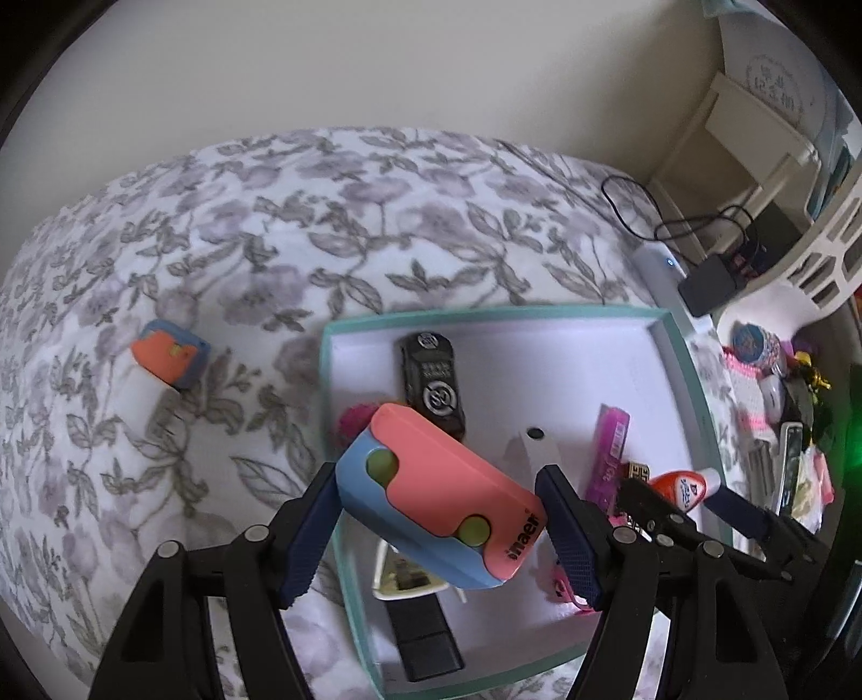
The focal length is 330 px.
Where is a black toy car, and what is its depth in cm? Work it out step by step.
Location: (426, 353)
Edge pixels: (405, 392), (456, 383)
Size in the image = √((456 − 405)² + (392 − 383)²) = 52 px
Physical size ≈ 3.0 cm
Distance from the camera = focal length × physical size / size in the image = 330 × 3.0 / 52 = 19.0 cm
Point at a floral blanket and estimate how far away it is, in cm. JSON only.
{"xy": [247, 242], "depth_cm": 24.0}
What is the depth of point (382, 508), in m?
0.096
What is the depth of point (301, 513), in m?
0.080
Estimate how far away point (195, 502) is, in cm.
16.4
